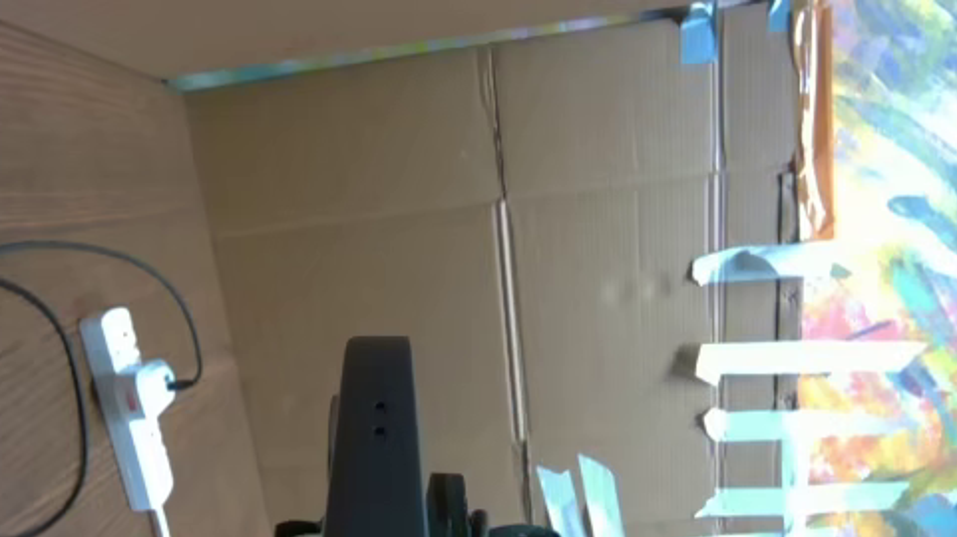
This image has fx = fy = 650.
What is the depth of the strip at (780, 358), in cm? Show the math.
Actual size ≈ 33.5 cm
Edge pixels: (696, 365), (924, 348)
Size in the image = √((924 - 696)² + (365 - 348)²) = 229 px
Depth = focal length · actual size / size in the image = 650 · 33.5 / 229 = 95.1 cm
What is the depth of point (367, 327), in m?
1.00
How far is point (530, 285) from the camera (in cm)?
97.0
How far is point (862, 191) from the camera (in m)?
0.91
